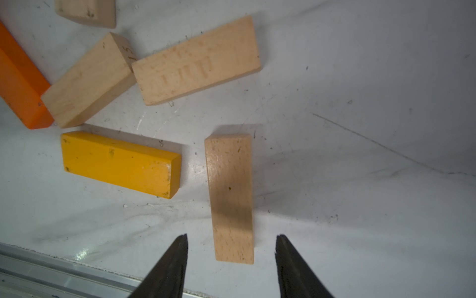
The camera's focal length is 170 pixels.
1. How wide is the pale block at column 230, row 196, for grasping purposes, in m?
0.029 meters
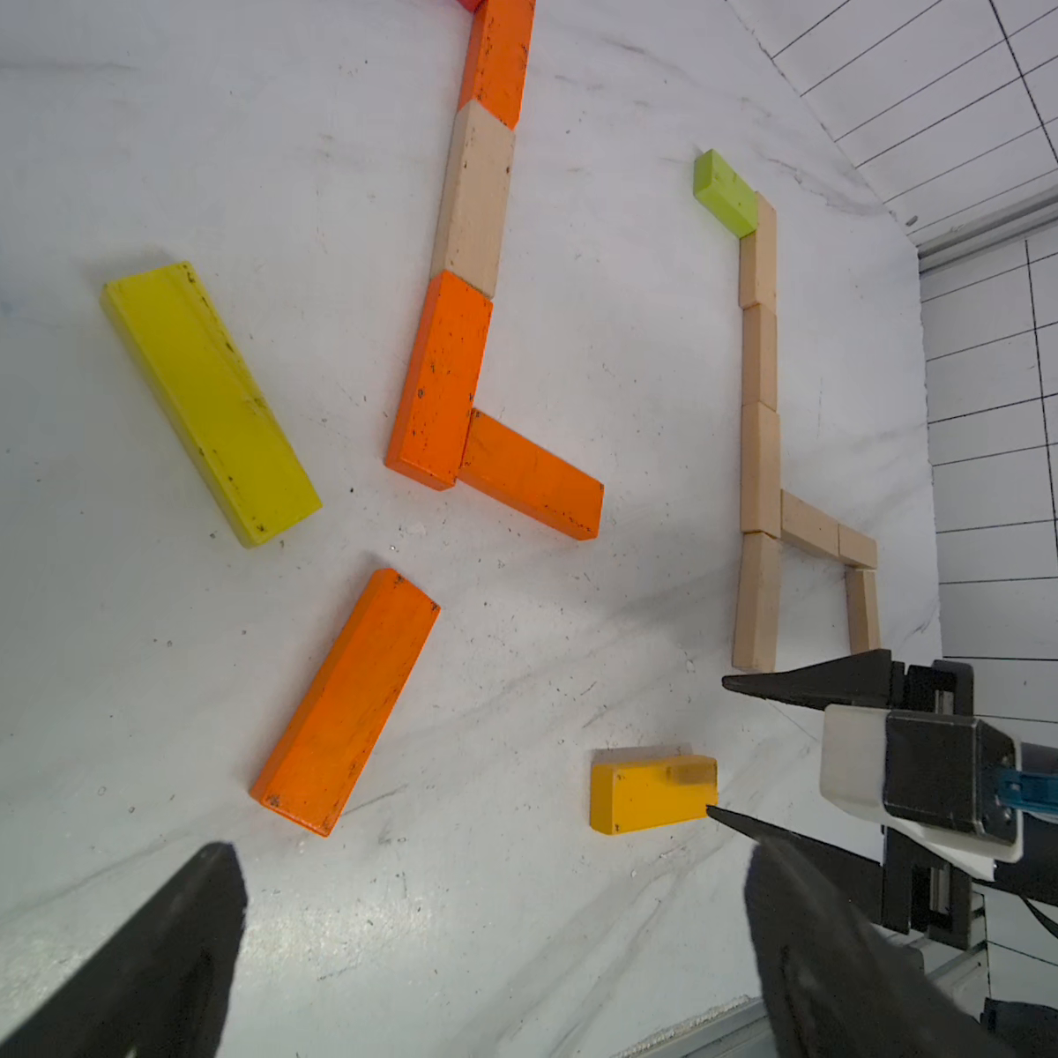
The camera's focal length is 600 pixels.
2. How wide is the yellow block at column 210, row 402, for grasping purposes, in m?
0.030 meters
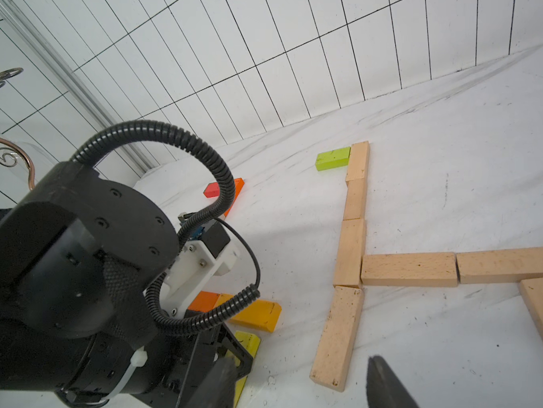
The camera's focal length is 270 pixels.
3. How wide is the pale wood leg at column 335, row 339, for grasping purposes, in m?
0.032 meters
